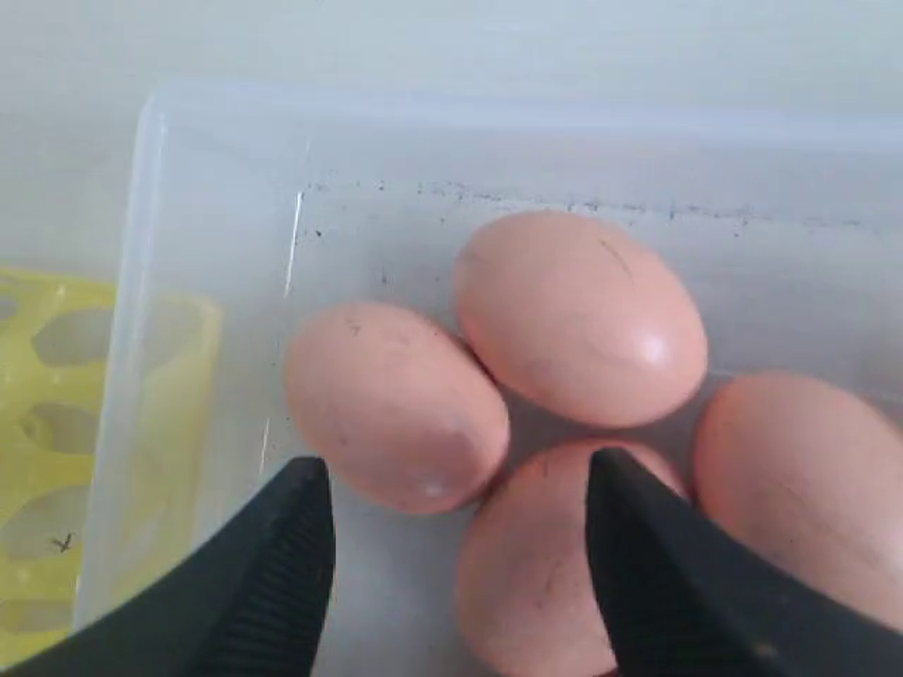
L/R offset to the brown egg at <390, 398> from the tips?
left by 0.014 m

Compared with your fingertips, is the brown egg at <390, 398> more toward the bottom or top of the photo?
top

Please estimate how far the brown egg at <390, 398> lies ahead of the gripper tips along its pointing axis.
0.031 m

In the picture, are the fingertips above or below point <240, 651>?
above

